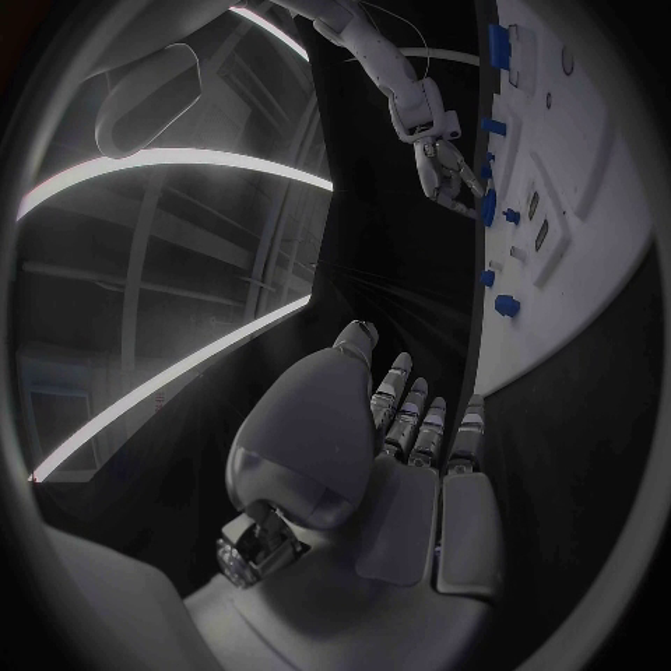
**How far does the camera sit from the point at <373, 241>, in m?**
1.355 m

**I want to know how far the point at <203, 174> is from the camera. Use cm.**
145.6 cm

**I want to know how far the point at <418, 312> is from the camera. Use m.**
1.106 m

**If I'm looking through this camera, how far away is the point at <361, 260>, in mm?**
1400 mm

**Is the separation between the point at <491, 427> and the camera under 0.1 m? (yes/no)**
no

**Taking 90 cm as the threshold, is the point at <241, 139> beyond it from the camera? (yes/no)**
yes

